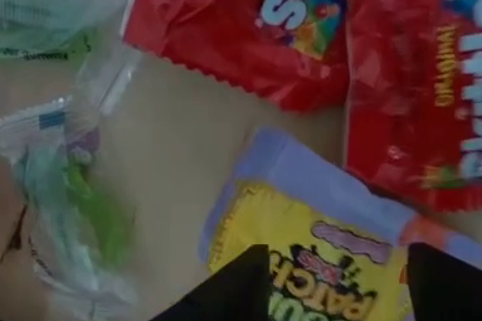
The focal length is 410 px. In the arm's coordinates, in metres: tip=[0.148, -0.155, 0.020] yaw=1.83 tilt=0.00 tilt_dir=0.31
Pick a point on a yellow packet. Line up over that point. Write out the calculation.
Yellow packet: at (312, 292)
Spot straight below the gripper: (332, 256)
Gap right in the picture: about -0.005 m
Gap up in the picture: about -0.012 m
Picture right, in the arm's axes = (cos(yaw), sin(yaw)) = (cos(1.83), sin(1.83)) = (-0.256, 0.967)
Picture up, in the arm's axes = (-sin(yaw), cos(yaw)) = (-0.967, -0.256)
Move = gap right * picture right + gap up * picture up = -0.005 * (-0.256, 0.967) + (-0.012) * (-0.967, -0.256) = (0.013, -0.002) m
Target = tip + move = (0.148, -0.155) + (0.013, -0.002) = (0.161, -0.157) m
Length of the move = sqrt(0.013^2 + (-0.002)^2) = 0.013 m
Lined up to begin with (within 0.02 m)? 0.013 < 0.02, so yes
